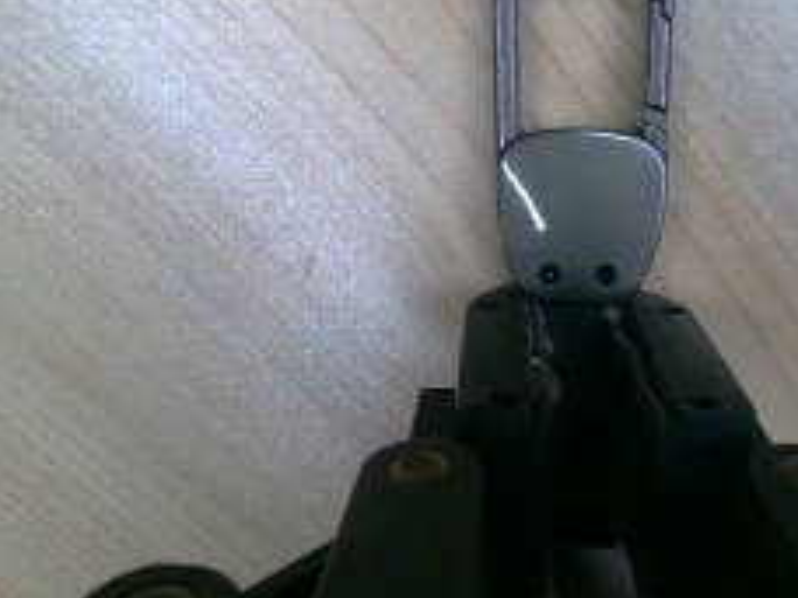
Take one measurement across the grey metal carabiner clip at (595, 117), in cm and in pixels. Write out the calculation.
True size ~ 2.1 cm
Edge pixels: (495, 117), (663, 117)
Apparent size = 663 - 495 = 168 px
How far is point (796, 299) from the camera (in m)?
0.104
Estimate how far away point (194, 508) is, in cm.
11.5
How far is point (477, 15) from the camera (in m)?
0.094
